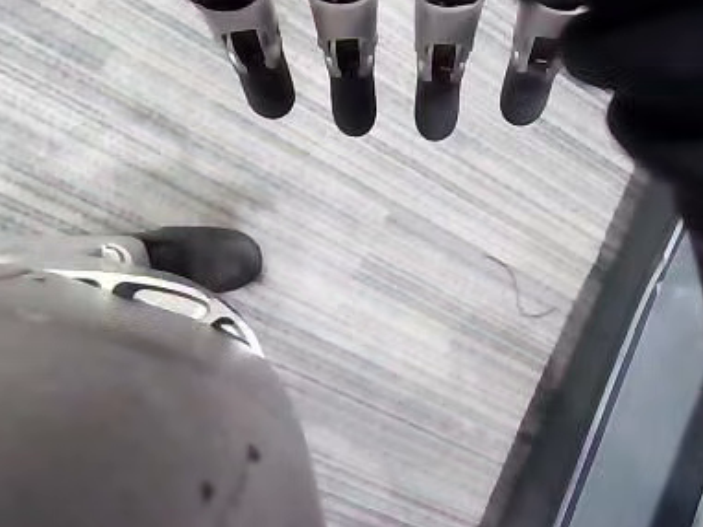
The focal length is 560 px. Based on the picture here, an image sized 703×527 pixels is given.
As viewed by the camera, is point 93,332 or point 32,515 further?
point 93,332

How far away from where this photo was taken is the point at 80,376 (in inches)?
5.00

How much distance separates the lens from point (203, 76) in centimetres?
56.1

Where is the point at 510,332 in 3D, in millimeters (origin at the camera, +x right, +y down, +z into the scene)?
(180, 79, 620)

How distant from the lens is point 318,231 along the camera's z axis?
0.583 m

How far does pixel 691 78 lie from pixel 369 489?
603 millimetres

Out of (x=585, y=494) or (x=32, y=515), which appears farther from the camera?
(x=585, y=494)

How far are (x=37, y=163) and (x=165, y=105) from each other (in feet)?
0.395

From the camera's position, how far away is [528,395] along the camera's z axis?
62.4cm

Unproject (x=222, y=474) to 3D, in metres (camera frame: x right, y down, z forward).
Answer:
(-0.028, 0.047, 0.130)

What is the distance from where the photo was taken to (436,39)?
0.529 ft

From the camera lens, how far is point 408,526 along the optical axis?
609 millimetres

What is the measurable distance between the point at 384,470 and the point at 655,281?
1.122 ft

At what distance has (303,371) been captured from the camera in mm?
583

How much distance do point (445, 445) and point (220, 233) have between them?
32.7 cm

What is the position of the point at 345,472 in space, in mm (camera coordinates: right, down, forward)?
(-4, 219, 593)

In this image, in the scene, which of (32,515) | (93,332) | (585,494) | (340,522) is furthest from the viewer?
(340,522)

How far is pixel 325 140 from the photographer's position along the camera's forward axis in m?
0.583

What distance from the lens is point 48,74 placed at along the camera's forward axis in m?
0.539

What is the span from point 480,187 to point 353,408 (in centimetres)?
27.6

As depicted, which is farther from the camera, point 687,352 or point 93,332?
point 687,352

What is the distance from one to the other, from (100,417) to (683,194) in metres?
0.112

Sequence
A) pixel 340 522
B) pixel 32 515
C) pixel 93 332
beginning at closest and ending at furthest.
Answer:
pixel 32 515, pixel 93 332, pixel 340 522
